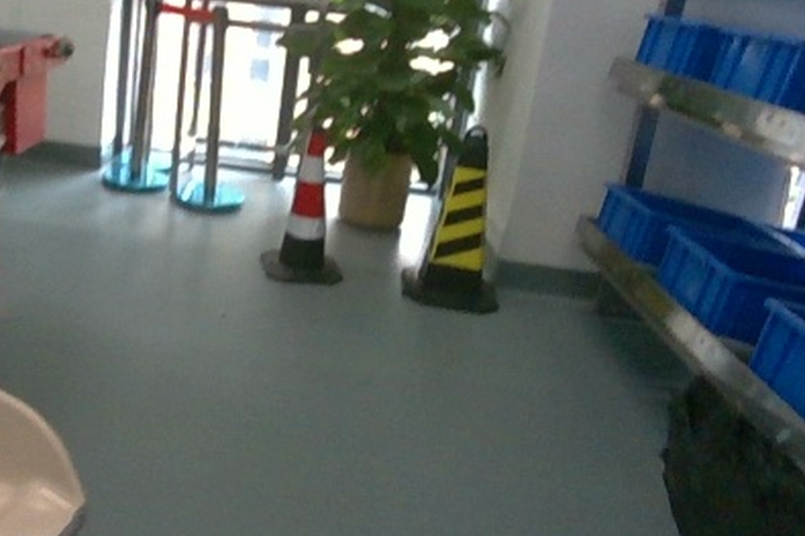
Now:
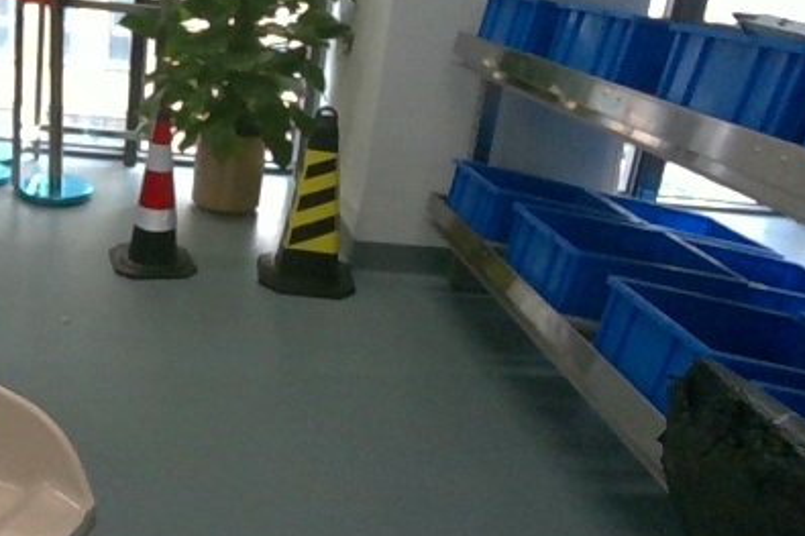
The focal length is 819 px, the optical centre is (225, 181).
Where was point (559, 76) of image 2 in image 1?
[723, 102]
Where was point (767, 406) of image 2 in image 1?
on the gripper
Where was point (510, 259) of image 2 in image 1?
[662, 281]
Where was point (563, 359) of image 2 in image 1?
[718, 381]
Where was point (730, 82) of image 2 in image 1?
out of view
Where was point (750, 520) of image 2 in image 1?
on the gripper
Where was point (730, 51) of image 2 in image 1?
out of view
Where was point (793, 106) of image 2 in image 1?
out of view
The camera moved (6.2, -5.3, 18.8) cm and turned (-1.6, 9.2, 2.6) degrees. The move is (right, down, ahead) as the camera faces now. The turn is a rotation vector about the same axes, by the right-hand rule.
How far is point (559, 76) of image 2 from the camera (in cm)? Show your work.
Match in image 1: (723, 102)
Lens distortion: small
With the camera's turn undone = (723, 102) rotated by (1.6, -9.2, -2.6) degrees = (555, 68)
Parallax in y = 68 - 76 = -8 px, too small to triangulate
Depth ~ 209.4 cm
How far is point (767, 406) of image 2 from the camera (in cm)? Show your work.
Match in image 1: it moves with the camera, so can't triangulate
Depth ~ 8.4 cm
